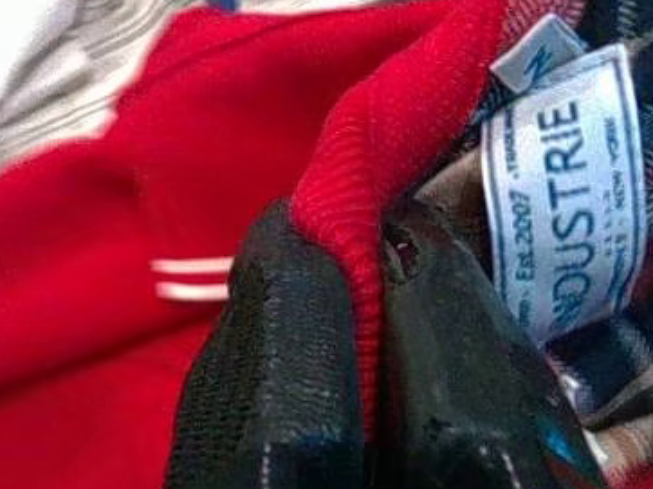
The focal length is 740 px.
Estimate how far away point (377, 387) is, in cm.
6.7
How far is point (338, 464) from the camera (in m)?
0.057
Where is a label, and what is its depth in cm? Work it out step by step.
Location: (565, 195)
Edges: (552, 71), (578, 328)
Size in the image = √((578 − 552)² + (328 − 71)²) = 258 px
Physical size ≈ 3.2 cm
Depth = focal length × physical size / size in the image = 740 × 3.2 / 258 = 9.2 cm
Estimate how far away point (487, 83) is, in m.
0.089
